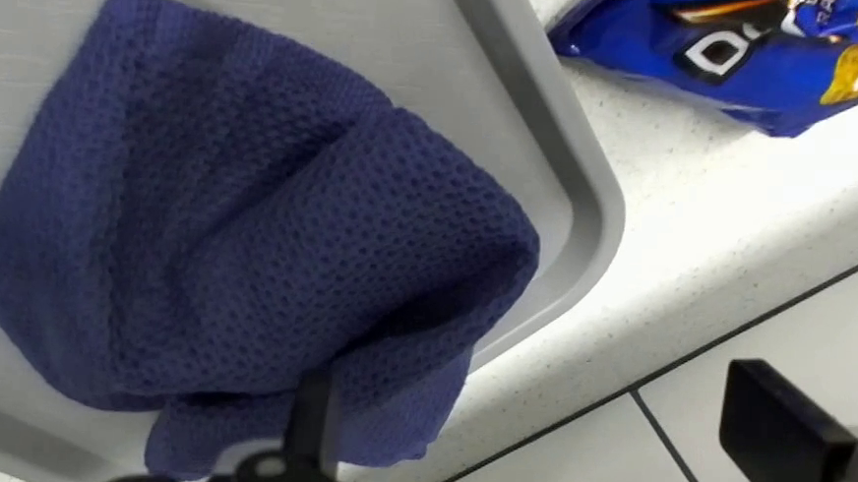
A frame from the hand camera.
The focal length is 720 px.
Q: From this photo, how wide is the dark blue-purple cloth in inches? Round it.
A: about 8 in
